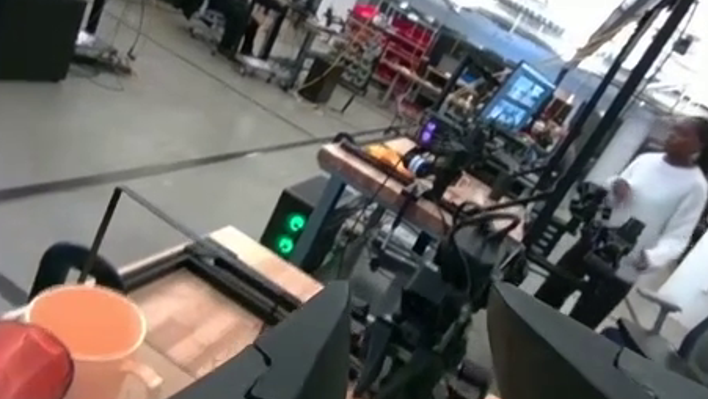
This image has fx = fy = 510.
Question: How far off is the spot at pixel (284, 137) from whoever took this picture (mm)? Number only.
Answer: 4667

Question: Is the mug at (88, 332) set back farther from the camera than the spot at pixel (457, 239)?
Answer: no

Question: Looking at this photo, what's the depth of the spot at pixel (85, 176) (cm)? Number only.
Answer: 261.7

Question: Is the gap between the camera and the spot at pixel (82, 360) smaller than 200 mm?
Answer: no

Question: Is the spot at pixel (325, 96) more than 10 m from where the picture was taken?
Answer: no

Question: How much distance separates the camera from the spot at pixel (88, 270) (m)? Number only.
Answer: 0.618

